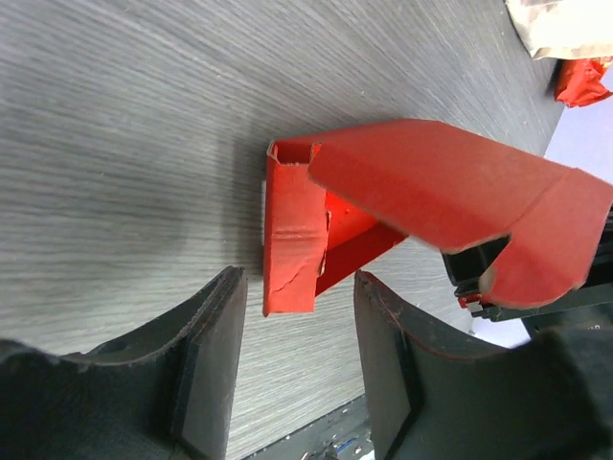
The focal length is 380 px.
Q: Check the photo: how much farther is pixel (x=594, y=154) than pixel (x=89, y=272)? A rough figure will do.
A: 512 mm
